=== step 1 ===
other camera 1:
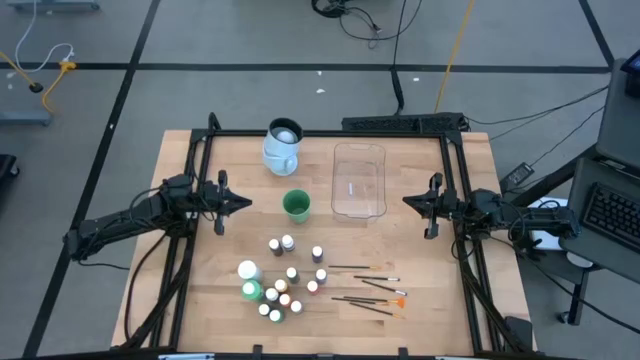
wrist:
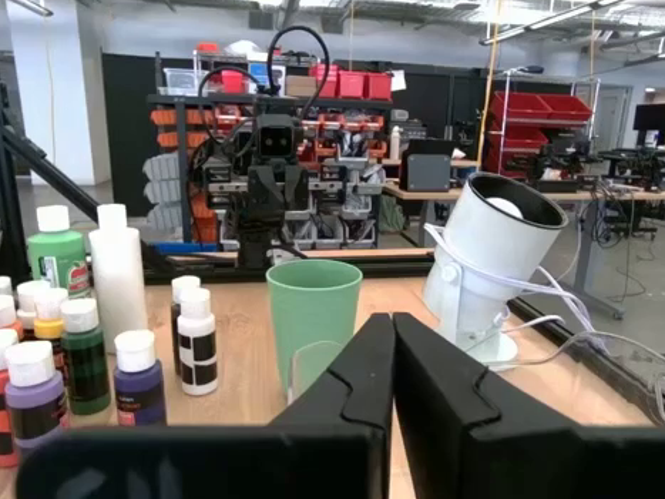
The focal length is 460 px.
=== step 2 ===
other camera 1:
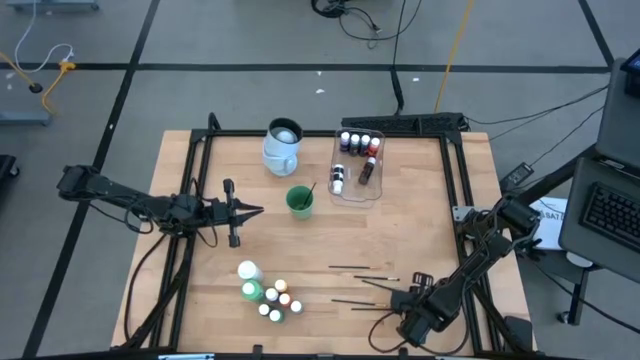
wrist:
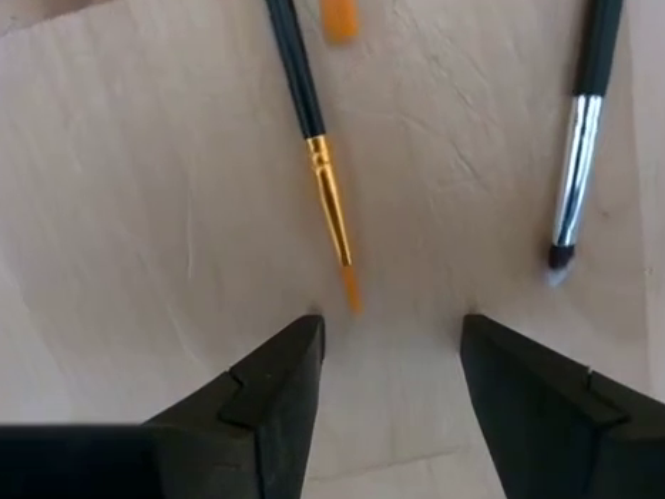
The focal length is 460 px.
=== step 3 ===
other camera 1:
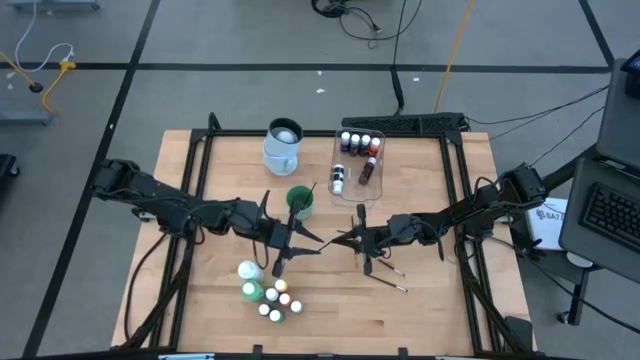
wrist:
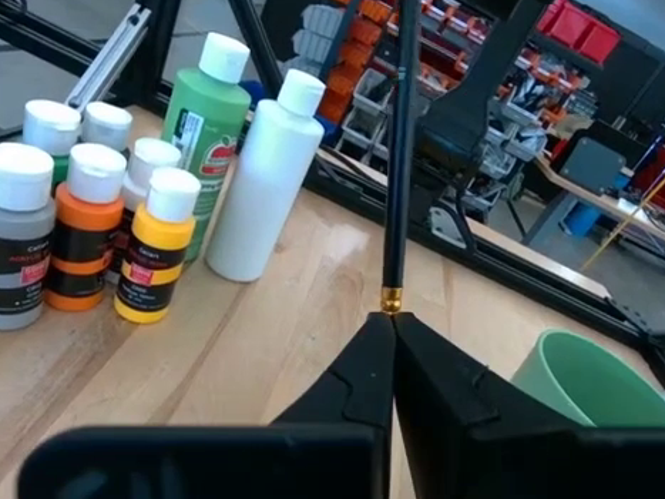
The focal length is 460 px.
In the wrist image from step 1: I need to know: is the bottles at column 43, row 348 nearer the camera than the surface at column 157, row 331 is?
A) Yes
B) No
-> A
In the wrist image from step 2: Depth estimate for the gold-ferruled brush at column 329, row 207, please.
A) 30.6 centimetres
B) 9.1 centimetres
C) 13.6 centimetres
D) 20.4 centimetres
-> B
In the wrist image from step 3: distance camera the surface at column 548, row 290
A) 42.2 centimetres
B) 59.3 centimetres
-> B
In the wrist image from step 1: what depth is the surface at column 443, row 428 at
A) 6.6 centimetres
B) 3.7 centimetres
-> A
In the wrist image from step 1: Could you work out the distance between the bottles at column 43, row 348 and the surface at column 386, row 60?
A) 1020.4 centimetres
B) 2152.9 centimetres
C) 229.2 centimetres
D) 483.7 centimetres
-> D
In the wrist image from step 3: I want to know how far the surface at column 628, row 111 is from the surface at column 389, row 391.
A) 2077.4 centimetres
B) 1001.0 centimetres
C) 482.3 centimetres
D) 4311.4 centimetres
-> C
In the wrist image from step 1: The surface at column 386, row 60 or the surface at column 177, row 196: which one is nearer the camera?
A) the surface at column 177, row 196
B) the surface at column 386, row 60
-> A
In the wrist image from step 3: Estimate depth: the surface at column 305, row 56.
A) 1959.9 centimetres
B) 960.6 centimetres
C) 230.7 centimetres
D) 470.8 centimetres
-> C
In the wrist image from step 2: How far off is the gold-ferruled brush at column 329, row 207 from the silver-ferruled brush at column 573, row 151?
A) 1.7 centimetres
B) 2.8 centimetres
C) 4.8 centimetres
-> C
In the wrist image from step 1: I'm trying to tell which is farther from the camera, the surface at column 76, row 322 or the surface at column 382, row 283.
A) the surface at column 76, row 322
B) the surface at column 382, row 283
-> B
